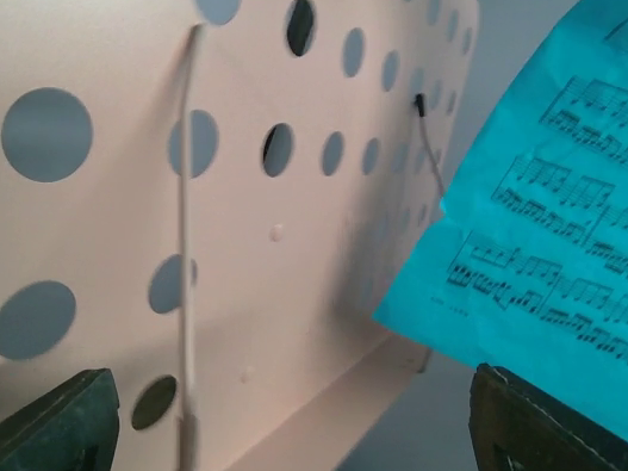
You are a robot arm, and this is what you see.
how far forward along the gripper's pointing direction is the blue page at x=539, y=280 relative to the finger tips
A. 495 mm
B. 122 mm
C. 246 mm
D. 998 mm
B
Tell me which way, left or right, the TCP should go for the blue page at x=539, y=280.
A. left
B. right
B
